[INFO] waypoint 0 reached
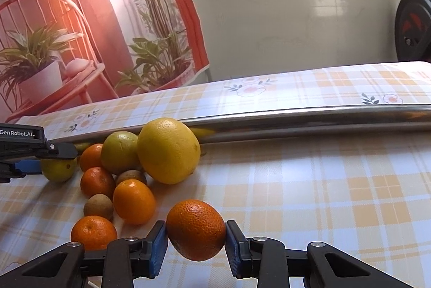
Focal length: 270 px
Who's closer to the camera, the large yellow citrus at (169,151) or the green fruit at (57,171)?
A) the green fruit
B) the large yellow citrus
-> B
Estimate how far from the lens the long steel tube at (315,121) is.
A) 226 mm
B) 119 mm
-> A
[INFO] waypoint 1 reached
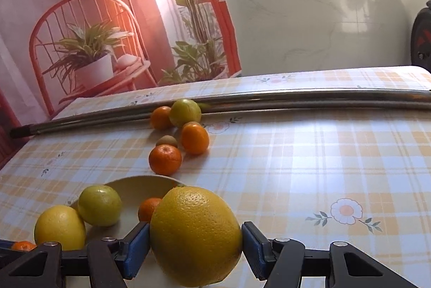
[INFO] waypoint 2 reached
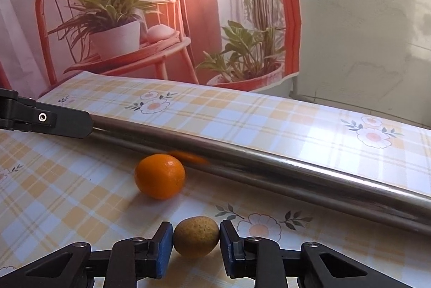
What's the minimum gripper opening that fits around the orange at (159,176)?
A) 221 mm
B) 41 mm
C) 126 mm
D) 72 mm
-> B
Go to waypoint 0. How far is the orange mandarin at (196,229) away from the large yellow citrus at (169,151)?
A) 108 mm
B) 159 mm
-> A
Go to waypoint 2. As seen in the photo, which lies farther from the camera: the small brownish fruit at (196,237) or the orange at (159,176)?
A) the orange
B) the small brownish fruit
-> A
